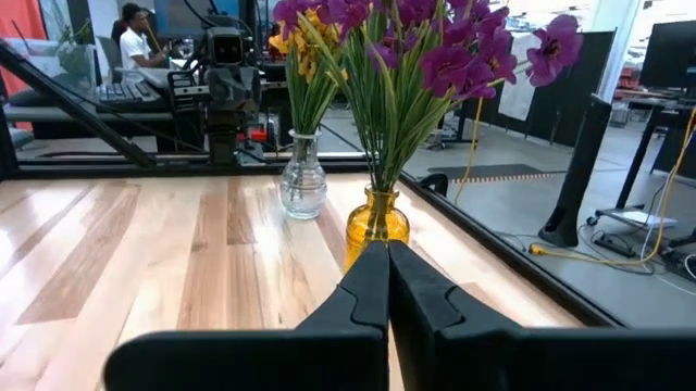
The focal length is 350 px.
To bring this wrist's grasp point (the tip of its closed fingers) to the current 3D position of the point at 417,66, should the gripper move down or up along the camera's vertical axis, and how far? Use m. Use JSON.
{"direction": "up", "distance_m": 0.112}

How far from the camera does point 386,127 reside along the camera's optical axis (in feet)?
0.95

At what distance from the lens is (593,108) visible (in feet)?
7.26

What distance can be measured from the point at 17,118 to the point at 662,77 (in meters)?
3.48

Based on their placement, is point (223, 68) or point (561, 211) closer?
point (223, 68)

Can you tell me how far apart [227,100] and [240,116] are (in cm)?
16.6

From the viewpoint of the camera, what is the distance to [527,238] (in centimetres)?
244.8

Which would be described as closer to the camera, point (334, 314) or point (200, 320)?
point (334, 314)

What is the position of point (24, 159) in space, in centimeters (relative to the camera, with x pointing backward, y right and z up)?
(-67.3, -63.8, 7.1)

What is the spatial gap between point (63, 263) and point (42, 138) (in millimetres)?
759

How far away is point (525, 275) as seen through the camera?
0.45m

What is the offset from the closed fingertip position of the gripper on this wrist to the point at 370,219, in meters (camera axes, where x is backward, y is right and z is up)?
(-0.229, 0.005, -0.004)

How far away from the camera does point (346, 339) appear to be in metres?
0.03

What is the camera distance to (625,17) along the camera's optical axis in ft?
12.56

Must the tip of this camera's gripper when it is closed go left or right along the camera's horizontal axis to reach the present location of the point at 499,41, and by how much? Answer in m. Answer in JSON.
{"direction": "right", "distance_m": 0.077}

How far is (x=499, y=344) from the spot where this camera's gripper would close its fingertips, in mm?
70

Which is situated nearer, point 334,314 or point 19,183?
point 334,314

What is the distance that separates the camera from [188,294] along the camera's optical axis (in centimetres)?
36.5

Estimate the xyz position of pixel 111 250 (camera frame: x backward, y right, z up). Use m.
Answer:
(-0.430, -0.299, -0.067)

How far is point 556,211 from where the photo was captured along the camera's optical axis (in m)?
2.51

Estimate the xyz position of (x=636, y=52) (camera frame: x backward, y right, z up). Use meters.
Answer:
(-3.795, 3.088, 1.567)

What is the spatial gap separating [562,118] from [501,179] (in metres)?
1.94

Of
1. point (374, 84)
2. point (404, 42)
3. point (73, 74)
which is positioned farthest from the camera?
point (73, 74)

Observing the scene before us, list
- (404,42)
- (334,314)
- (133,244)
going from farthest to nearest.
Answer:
(133,244), (404,42), (334,314)

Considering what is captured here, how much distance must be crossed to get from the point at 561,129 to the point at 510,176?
1746 millimetres

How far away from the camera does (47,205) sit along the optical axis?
527mm

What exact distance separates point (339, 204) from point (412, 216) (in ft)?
0.42
